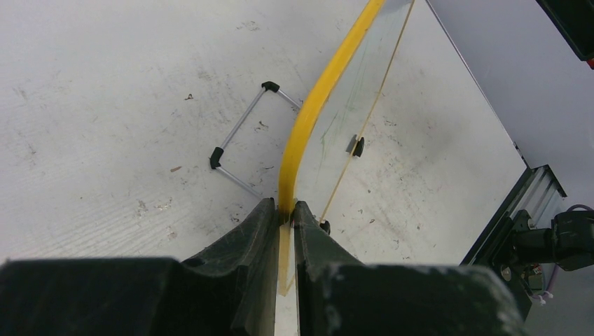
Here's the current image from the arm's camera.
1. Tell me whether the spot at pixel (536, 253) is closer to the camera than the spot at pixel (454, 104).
Yes.
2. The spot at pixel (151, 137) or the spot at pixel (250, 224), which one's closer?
spot at pixel (250, 224)
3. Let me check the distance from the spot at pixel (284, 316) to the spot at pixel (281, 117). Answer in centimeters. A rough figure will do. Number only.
25
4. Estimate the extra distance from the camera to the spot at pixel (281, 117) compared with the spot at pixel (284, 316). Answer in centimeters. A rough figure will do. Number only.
8
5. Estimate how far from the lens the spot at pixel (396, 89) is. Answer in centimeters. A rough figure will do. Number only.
56
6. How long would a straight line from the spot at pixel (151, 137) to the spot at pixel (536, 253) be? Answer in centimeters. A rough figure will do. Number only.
65
